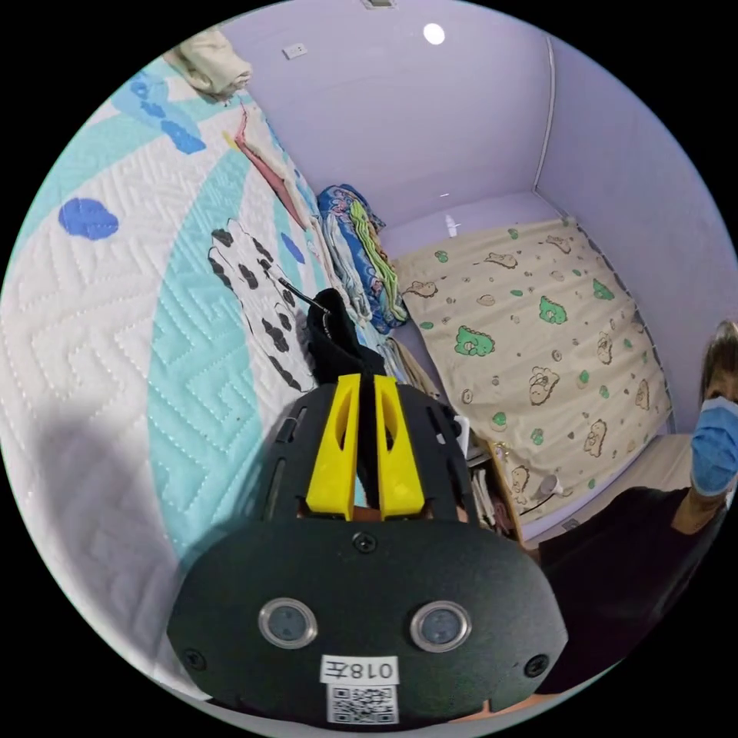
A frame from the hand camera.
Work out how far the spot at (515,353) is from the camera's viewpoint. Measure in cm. 167.5 centimetres
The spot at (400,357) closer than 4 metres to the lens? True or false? True
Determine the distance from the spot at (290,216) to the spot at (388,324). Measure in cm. 133.1 centimetres
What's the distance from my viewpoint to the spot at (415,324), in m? 1.970 metres
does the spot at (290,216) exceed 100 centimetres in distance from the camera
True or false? False
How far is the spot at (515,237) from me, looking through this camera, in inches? 72.2 inches
